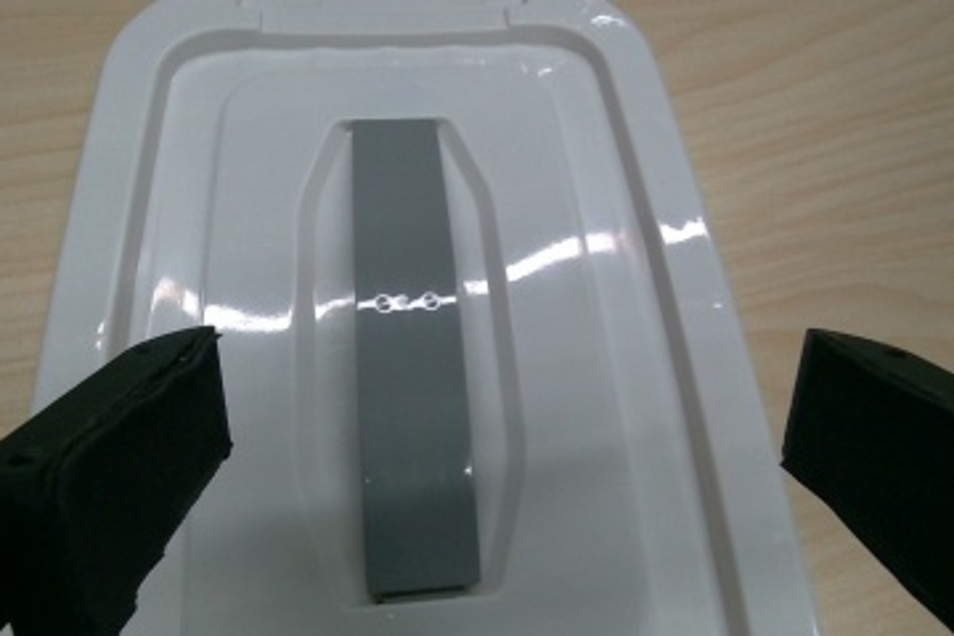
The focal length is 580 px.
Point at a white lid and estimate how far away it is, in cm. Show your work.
Position in the image: (422, 266)
Opposite edges: (49, 318), (735, 318)
Size in pixels = 735 − 49 = 686 px
True size ≈ 17.9 cm
Depth = focal length × true size / size in pixels = 580 × 17.9 / 686 = 15.1 cm
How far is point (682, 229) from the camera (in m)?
0.165
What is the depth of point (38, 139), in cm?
17.1
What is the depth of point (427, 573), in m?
0.125
